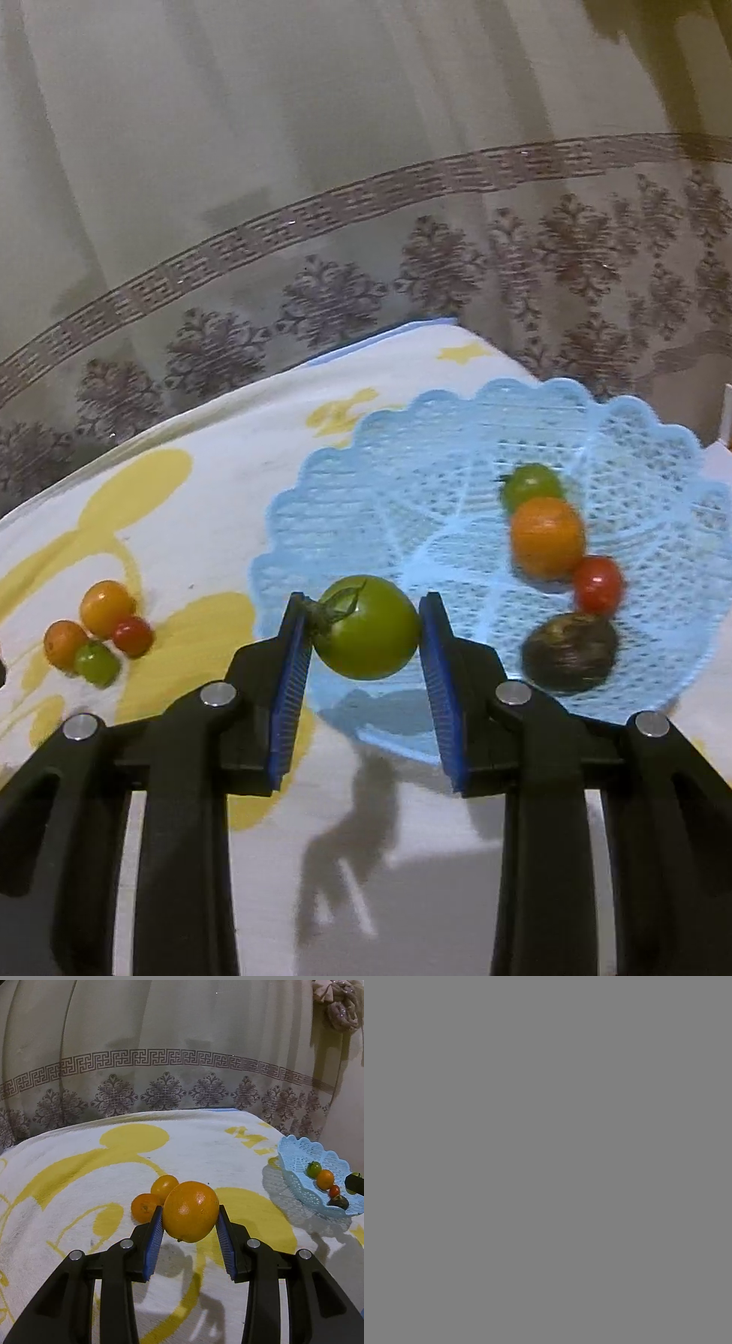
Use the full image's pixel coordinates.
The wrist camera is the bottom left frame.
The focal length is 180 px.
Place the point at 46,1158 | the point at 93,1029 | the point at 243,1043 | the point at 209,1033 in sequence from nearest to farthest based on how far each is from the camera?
the point at 46,1158, the point at 93,1029, the point at 209,1033, the point at 243,1043

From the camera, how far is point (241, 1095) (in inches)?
23.90

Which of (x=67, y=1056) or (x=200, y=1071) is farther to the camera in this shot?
(x=200, y=1071)

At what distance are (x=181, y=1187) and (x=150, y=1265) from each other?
5.2 centimetres

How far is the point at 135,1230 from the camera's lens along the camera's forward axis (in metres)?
0.092

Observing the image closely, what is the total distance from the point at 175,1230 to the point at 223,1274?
0.377ft

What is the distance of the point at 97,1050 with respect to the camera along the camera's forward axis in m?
0.345

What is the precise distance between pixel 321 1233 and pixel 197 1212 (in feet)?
0.760

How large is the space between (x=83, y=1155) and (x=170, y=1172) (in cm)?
17.4

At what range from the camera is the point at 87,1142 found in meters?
0.339

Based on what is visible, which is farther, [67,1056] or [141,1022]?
[141,1022]

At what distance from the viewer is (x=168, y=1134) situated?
0.389 m

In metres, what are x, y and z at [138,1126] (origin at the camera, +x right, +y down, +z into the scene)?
(-0.107, -0.087, 0.413)

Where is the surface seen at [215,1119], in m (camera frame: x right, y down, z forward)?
(0.085, -0.110, 0.439)

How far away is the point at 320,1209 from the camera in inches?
7.17

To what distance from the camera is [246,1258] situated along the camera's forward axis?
0.224 feet

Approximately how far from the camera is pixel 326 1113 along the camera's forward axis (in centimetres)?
71.8
